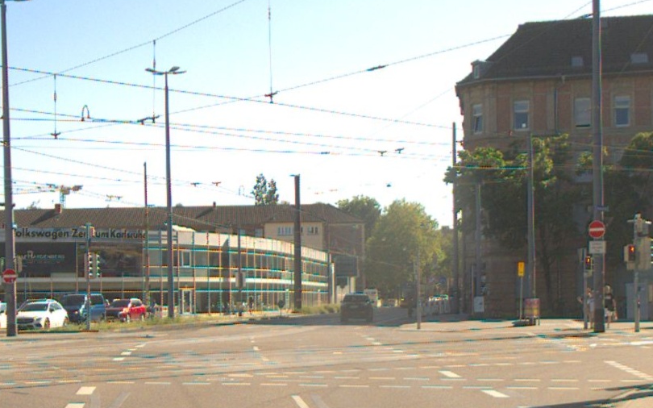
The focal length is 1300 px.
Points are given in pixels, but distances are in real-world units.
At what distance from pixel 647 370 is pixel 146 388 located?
10.9 meters

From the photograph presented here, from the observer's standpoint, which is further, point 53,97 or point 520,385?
point 53,97

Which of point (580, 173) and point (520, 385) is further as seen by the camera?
point (580, 173)

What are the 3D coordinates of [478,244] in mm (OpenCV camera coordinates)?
(8723, 2263, 76354)

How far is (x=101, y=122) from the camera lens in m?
30.1

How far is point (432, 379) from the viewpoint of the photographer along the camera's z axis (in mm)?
24388

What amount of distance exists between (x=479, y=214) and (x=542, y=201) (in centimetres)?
623

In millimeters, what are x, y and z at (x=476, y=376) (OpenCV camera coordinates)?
(2871, 3163, 25204)

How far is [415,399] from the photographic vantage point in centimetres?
2024

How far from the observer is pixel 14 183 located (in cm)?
5453

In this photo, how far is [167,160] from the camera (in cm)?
7649

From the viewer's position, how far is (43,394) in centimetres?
2028

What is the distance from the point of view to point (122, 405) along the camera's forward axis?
1861cm

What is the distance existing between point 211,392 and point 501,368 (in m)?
8.43

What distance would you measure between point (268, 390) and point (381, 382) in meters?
2.86

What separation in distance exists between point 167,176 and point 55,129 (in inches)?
1703

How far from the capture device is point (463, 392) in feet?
71.4

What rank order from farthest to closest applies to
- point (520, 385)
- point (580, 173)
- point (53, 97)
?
point (580, 173) → point (53, 97) → point (520, 385)

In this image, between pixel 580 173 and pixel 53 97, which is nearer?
pixel 53 97

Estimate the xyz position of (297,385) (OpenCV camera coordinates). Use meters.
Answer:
(-0.51, 3.02, 22.65)

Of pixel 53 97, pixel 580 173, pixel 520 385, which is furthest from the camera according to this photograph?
pixel 580 173

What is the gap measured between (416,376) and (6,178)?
108 feet

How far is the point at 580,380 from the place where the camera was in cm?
2411
